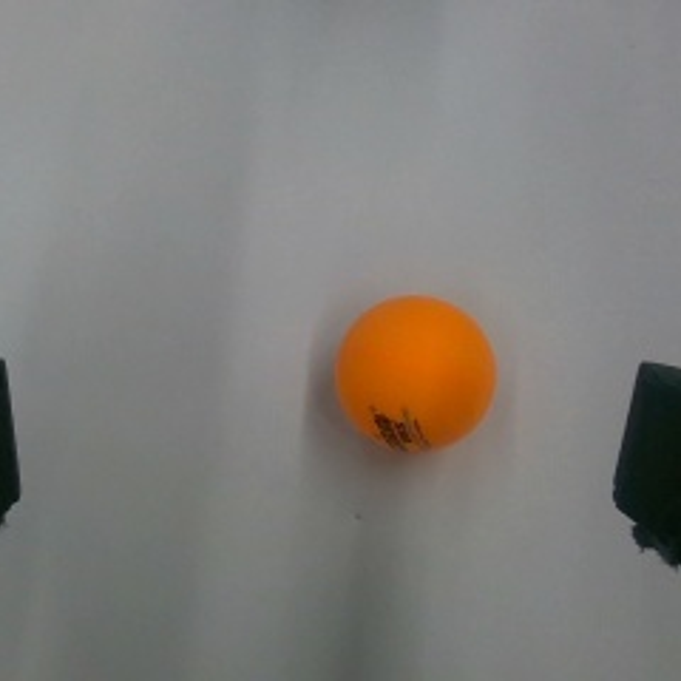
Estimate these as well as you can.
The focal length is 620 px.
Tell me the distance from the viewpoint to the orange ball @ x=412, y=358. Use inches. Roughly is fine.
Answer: Approx. 6 inches.
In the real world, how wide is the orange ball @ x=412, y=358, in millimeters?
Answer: Approx. 39 millimeters.
